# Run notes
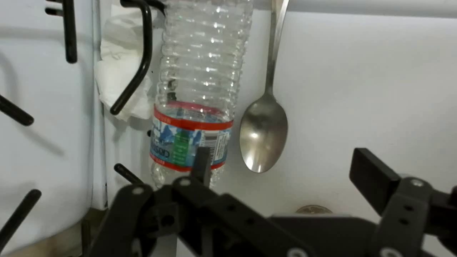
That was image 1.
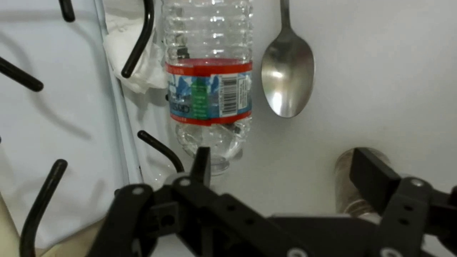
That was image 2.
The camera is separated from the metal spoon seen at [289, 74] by 198 mm.
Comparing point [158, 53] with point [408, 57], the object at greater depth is point [158, 53].
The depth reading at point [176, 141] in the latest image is 292 mm.
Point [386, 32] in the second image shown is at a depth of 184 mm.
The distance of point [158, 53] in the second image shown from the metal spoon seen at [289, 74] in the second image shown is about 134 mm.
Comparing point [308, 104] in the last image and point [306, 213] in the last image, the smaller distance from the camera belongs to point [308, 104] in the last image.
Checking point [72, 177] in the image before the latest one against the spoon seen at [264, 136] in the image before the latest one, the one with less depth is the spoon seen at [264, 136] in the image before the latest one.
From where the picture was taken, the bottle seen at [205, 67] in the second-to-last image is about 192 mm away.
